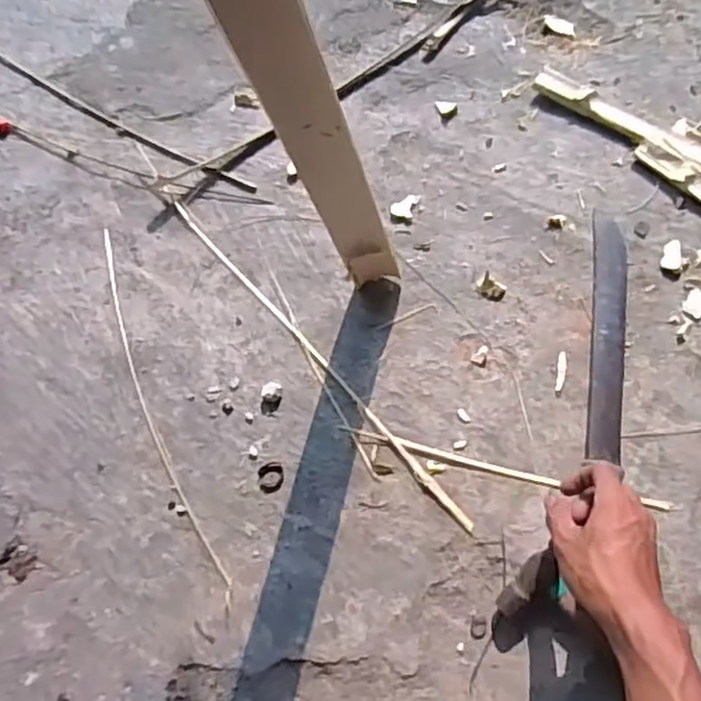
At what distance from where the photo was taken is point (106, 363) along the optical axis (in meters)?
0.732

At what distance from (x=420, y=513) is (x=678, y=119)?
57.0cm

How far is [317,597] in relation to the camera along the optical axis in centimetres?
62.9

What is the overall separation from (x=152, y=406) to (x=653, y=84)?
0.698 metres

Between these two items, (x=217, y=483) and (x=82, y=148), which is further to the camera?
(x=82, y=148)

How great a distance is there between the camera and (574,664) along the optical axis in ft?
1.930

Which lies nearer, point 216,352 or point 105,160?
point 216,352

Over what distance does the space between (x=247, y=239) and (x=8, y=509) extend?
1.137 feet

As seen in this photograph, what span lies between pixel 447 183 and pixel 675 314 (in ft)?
0.951

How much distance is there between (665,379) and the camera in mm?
682

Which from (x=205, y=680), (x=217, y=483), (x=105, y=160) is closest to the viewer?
(x=205, y=680)

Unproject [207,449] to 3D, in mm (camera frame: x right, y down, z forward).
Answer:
(-132, 93, 690)

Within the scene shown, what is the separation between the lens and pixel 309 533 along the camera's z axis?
651 millimetres

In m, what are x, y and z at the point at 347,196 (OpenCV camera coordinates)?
(-0.001, -0.129, 0.589)

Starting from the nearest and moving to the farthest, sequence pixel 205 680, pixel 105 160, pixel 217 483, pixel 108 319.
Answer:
1. pixel 205 680
2. pixel 217 483
3. pixel 108 319
4. pixel 105 160

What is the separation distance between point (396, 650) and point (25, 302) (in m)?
0.508

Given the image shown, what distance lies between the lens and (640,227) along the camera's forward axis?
75.9 centimetres

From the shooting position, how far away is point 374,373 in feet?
2.320

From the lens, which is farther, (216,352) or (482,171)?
(482,171)

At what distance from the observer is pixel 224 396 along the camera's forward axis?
2.326 ft

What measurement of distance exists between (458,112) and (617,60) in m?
0.224

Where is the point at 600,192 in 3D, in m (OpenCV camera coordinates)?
(0.286, -0.181, 0.781)

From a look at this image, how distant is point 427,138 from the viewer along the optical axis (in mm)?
832
